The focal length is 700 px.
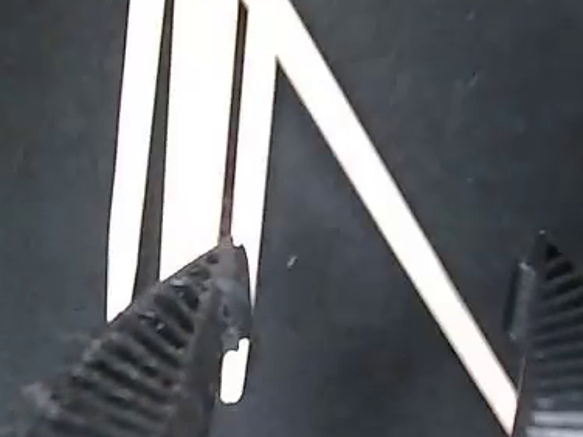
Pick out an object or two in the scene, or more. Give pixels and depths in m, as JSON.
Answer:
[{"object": "crossing stick", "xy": [380, 203], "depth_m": 0.148}]

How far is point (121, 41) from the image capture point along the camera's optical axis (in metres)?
0.131

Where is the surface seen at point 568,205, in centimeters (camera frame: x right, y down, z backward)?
(6.0, -0.3, -15.2)

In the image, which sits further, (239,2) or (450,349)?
(450,349)

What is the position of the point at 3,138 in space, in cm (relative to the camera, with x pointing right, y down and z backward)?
(-5.6, -1.6, -13.7)

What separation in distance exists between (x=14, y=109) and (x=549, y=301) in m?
0.101

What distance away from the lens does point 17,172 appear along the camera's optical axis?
14.0 centimetres

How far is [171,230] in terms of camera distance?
0.480 feet

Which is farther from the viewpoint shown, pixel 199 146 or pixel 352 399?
pixel 352 399

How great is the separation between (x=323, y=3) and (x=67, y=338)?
8.9 cm

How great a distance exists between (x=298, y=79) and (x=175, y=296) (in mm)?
51

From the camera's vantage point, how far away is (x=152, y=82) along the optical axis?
0.439ft

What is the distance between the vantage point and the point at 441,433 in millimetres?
173

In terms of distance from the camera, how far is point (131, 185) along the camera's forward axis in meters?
0.142

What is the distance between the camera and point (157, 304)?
4.28 inches

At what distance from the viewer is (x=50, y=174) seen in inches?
5.52

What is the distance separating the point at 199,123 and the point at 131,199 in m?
0.021
